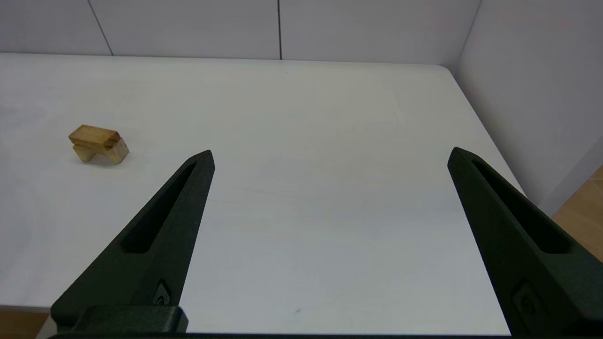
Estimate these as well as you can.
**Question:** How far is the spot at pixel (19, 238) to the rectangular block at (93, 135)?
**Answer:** Approx. 15.2 centimeters

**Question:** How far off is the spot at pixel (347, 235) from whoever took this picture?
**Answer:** Approx. 34.6 centimeters

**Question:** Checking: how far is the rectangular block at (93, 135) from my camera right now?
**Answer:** Approx. 42.3 centimeters

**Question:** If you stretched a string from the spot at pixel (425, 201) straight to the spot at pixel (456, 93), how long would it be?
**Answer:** Approx. 31.0 centimeters

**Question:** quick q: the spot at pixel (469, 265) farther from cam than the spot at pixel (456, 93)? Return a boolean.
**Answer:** False

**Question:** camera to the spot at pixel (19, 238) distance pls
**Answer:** Approx. 34.3 centimeters

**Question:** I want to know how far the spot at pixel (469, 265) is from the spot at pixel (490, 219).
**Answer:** Approx. 26.7 centimeters

